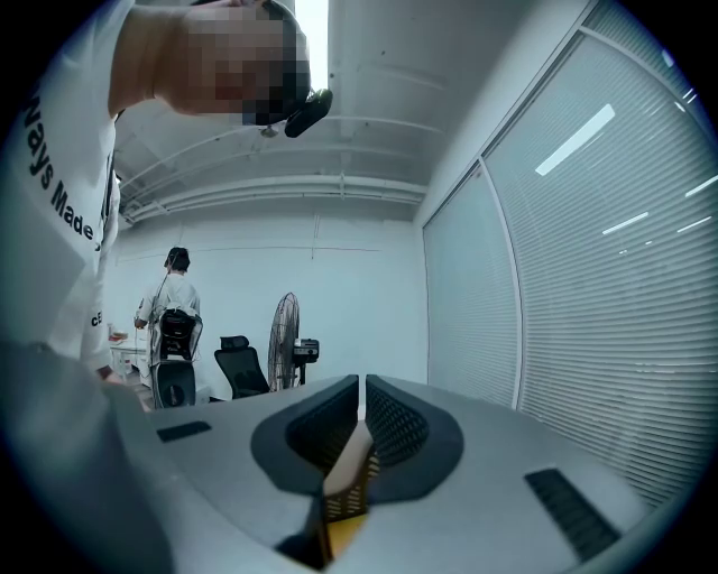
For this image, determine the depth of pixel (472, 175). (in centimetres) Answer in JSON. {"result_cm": 108.3}
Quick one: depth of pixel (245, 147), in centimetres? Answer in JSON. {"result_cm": 183.4}
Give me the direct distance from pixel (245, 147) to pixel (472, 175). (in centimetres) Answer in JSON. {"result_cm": 303.2}
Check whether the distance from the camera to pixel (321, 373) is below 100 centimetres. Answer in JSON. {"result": false}
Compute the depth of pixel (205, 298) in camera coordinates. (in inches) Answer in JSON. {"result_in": 76.7}
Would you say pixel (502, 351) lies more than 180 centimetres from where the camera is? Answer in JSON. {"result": false}
